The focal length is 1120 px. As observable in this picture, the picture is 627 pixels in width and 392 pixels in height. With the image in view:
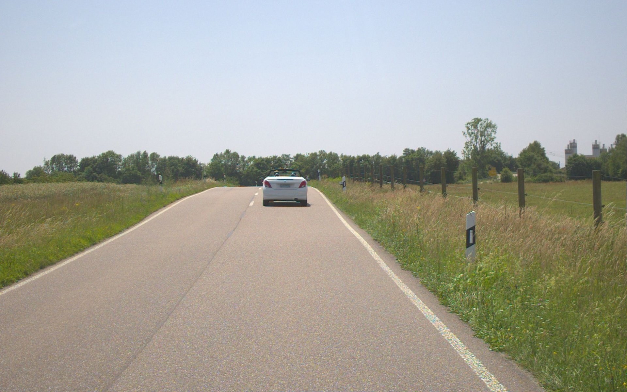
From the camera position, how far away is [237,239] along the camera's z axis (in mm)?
23426

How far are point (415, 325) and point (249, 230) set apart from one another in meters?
16.2

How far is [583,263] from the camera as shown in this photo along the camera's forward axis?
1352 centimetres

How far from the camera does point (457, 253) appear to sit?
617 inches

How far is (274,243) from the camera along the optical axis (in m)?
22.3

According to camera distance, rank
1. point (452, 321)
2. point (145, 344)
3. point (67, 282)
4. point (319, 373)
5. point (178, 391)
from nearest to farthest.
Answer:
point (178, 391), point (319, 373), point (145, 344), point (452, 321), point (67, 282)

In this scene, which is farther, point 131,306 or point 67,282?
point 67,282

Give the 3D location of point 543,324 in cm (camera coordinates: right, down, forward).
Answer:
(200, 113, 961)

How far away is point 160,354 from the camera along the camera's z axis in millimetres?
9245

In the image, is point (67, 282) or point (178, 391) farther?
point (67, 282)

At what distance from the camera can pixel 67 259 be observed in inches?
801

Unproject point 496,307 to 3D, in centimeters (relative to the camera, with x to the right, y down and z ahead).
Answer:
(181, 112, 1092)

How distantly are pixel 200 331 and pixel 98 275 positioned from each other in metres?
6.97

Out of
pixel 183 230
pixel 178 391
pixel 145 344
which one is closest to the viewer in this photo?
pixel 178 391

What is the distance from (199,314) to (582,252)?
5780 millimetres

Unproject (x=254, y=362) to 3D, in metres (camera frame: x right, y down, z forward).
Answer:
(-0.45, 1.34, 8.90)

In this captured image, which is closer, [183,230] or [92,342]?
[92,342]

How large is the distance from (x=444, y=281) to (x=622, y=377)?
25.0 feet

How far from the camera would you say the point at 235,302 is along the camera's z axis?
507 inches

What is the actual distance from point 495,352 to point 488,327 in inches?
44.8

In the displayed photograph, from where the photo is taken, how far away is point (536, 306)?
9534 millimetres

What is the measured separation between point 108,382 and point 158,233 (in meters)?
19.1

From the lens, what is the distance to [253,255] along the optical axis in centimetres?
1953
